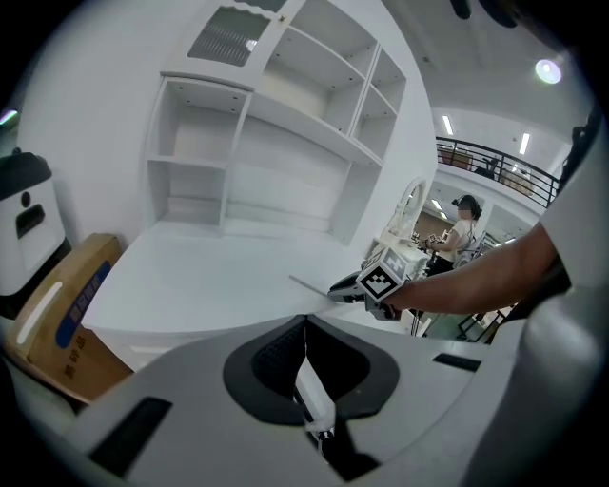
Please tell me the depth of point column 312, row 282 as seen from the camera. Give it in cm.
43.6 cm
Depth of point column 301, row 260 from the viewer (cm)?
53.8 cm
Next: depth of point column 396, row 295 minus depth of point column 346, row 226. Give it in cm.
-63.6 cm
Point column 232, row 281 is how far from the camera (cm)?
33.4 cm
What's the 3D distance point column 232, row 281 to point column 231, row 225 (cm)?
35.7 cm
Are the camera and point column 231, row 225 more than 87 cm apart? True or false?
False
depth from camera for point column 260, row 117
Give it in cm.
50.6 cm
